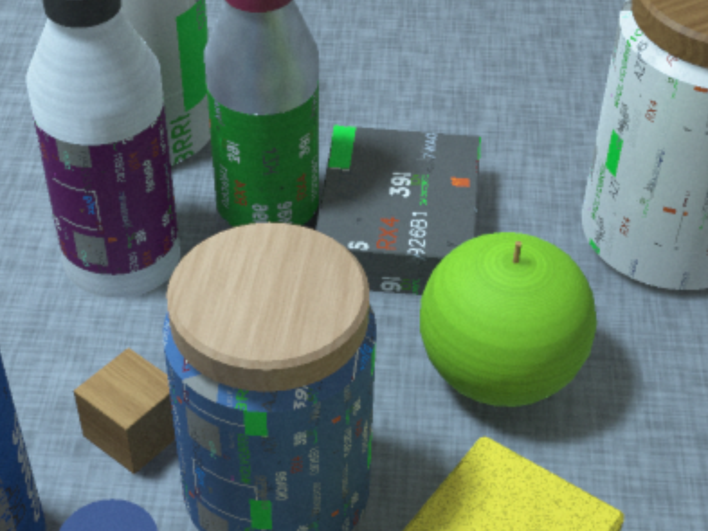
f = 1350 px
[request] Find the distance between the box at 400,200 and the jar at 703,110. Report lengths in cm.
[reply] 14.5 cm
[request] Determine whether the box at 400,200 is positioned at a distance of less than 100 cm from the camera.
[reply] Yes
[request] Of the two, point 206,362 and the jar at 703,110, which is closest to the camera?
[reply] Point 206,362 is closer.
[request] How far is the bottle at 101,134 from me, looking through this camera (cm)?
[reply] 54.0 cm from the camera.
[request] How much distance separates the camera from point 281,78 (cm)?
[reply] Approximately 55.6 cm.
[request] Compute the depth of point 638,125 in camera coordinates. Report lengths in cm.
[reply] It's roughly 56.1 cm from the lens.
